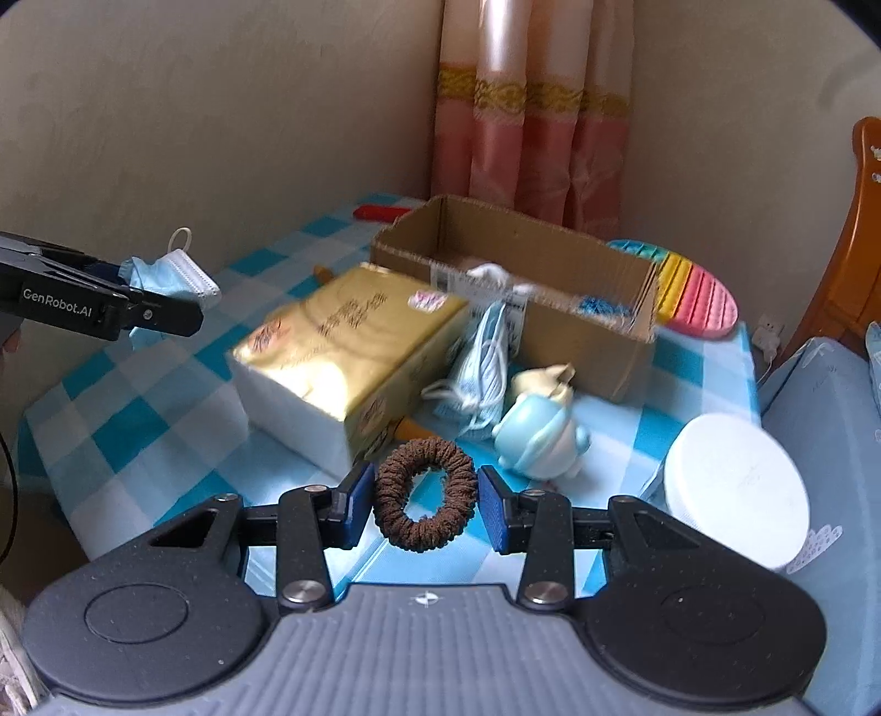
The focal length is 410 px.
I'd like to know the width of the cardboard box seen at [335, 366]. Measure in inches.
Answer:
5.5 inches
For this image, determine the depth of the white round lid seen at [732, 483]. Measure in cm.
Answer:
15.4 centimeters
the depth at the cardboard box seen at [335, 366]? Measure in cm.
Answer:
21.1 centimeters
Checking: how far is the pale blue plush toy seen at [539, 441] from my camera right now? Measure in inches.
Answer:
8.2 inches
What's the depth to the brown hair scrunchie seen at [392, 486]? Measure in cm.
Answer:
14.2 centimeters
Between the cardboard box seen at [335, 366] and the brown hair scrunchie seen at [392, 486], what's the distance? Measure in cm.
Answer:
9.0 centimeters
